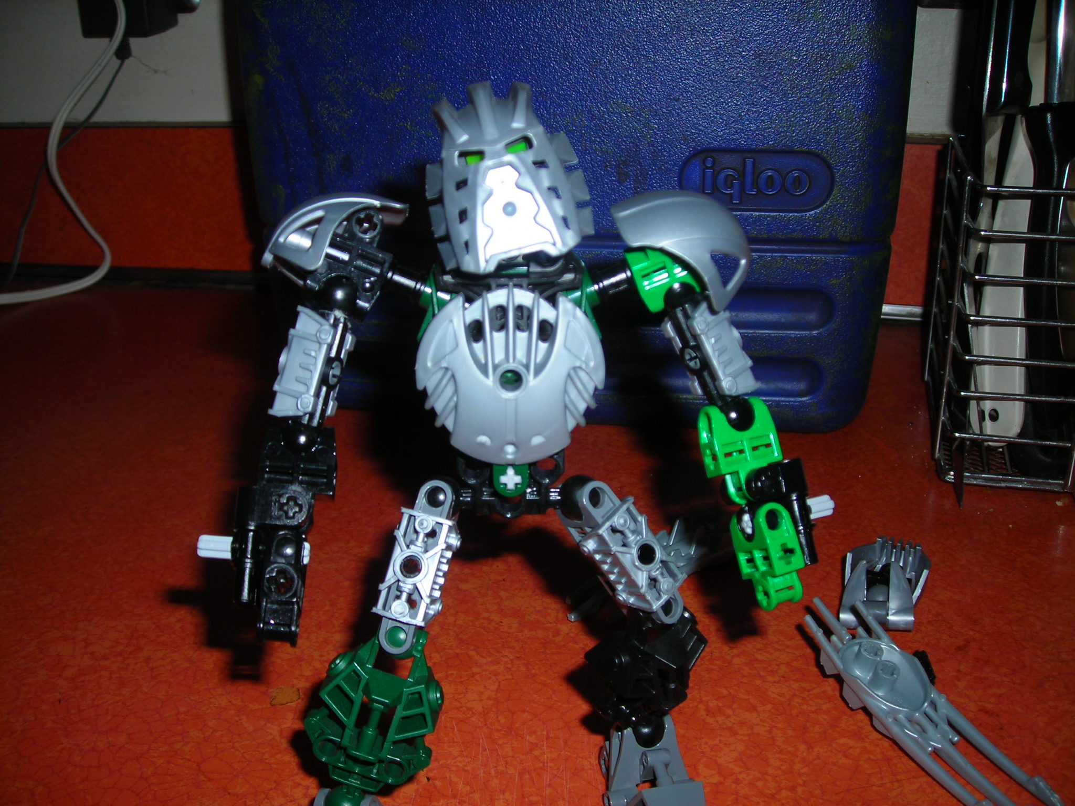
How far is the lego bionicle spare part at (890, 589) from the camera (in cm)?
39.7
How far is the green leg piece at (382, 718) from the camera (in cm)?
26.6
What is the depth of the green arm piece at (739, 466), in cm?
29.9
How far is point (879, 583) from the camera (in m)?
0.388
